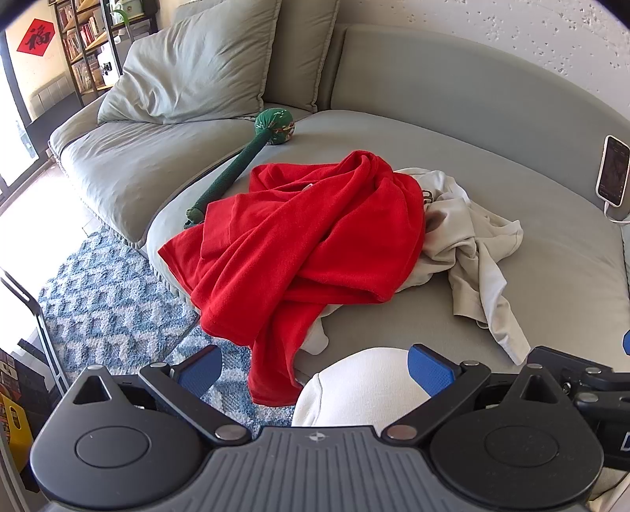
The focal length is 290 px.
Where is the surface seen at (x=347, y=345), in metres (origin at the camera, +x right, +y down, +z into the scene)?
(0.027, 0.066, 0.274)

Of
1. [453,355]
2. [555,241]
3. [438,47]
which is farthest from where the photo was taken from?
[438,47]

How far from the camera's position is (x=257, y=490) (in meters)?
0.042

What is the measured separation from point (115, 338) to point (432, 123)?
1.037 m

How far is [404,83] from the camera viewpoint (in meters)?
0.608

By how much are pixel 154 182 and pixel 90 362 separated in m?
0.566

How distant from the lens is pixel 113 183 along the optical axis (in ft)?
1.703

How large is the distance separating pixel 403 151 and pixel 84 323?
1.023 metres

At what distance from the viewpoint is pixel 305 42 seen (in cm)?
60.4

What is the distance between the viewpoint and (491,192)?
0.446 metres

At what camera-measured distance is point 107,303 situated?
0.758 m

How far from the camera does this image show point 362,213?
26.5cm

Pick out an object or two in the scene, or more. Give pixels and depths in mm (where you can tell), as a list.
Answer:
- phone (612,171)
- crumpled red garment (299,240): 260 mm
- cream-white shirt (468,244): 265 mm
- grey sofa seat (531,275): 319 mm

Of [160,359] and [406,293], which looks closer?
[406,293]

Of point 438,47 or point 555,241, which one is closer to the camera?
point 555,241

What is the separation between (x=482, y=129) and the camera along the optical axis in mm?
551

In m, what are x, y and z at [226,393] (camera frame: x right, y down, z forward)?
(-0.207, 0.263, 0.597)

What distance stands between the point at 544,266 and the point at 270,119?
0.543 m
